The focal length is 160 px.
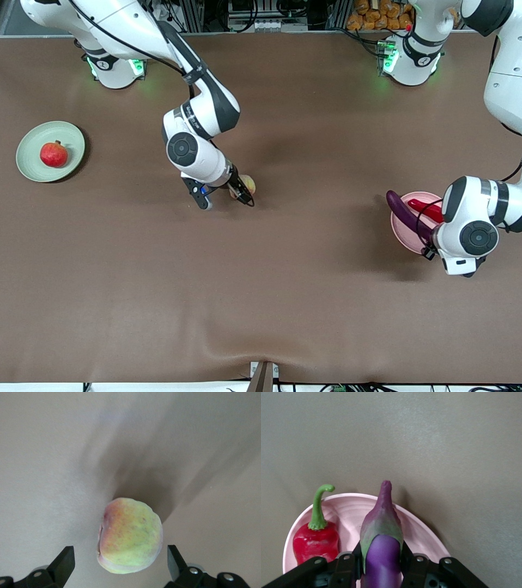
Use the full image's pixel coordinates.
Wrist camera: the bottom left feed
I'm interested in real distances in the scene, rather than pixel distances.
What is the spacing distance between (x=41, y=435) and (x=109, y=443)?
0.07 m

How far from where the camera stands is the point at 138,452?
172 mm

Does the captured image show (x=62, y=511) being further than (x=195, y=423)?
Yes

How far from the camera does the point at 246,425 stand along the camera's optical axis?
0.525 feet

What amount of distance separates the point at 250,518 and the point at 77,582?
27.2 centimetres

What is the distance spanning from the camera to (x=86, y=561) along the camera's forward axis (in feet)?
0.77

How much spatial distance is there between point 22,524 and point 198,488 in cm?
23.3

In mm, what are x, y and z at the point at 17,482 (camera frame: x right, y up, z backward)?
(-137, 10, -188)

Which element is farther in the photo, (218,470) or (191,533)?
(191,533)

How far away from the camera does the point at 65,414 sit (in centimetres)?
15.8

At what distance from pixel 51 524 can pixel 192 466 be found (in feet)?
0.64

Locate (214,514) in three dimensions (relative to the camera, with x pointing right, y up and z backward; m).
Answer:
(0.107, -0.031, -0.204)

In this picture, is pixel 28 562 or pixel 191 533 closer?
pixel 191 533

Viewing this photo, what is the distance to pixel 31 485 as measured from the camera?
0.619ft

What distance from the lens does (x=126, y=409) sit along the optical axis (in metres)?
0.15

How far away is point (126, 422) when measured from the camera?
16.0cm

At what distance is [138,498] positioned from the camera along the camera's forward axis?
0.19 meters

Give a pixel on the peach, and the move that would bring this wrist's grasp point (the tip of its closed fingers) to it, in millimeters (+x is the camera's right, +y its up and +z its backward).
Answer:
(130, 535), offset (9, 21, 26)
